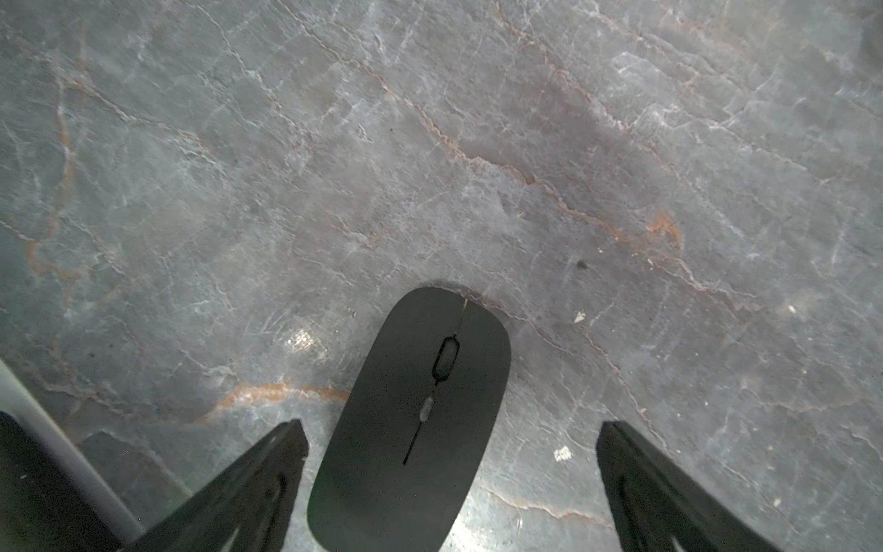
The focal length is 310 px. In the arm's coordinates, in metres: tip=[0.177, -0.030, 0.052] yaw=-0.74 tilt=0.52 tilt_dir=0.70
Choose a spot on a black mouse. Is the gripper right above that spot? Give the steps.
Black mouse: pixel (415, 424)
Going straight down, the gripper lands at: (441, 412)
Offset right in the picture ~ -0.010 m
Offset up in the picture ~ -0.004 m
Picture right, in the arm's axes = (cos(yaw), sin(yaw)) = (cos(-0.74), sin(-0.74)) = (0.738, -0.674)
Picture up, in the arm's axes = (-sin(yaw), cos(yaw)) = (0.674, 0.738)
Move = offset right * picture right + offset up * picture up = -0.010 * (0.738, -0.674) + (-0.004) * (0.674, 0.738) = (-0.010, 0.004) m
New position = tip + move = (0.177, -0.030) + (-0.010, 0.004) = (0.167, -0.026) m
Length of the move = sqrt((-0.010)**2 + 0.004**2) = 0.011 m
Lined up (within 0.02 m)? 0.011 < 0.02, so yes
